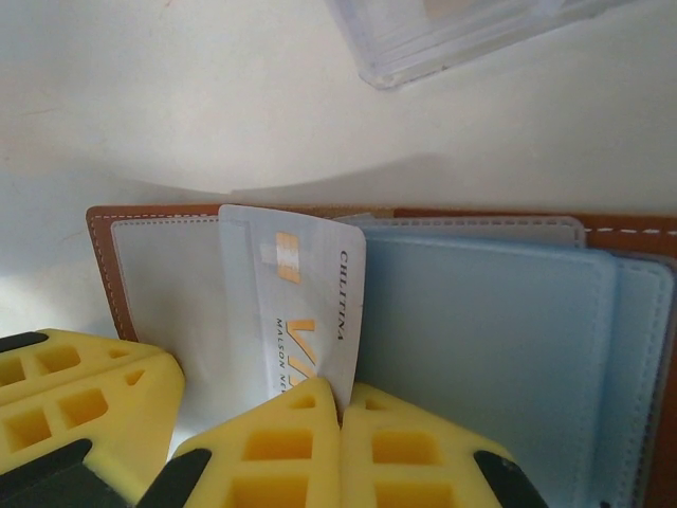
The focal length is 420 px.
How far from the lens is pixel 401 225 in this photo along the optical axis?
0.272ft

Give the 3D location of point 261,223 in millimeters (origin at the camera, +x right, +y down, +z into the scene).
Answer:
(-17, -7, 93)

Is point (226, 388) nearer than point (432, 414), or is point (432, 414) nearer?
point (432, 414)

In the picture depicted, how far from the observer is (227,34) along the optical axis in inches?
3.87

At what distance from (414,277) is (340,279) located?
0.045ft

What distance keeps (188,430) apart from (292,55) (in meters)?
0.127

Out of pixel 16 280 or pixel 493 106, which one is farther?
pixel 16 280

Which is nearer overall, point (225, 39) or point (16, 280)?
point (225, 39)

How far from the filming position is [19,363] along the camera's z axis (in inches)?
4.50

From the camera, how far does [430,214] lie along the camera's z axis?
0.276 ft

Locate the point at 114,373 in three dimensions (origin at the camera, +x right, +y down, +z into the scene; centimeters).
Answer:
(-6.3, 3.4, 11.6)

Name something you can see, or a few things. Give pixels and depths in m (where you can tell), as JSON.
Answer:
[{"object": "clear plastic box", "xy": [465, 32]}, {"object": "open reddish-brown leather card holder", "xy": [475, 339], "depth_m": 0.073}]

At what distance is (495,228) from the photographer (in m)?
0.076

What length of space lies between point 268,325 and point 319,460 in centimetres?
4.3

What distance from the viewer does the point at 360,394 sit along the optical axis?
8.3 cm

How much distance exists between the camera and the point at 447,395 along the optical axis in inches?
3.08

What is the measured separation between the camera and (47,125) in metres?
0.148

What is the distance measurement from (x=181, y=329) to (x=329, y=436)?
74 mm
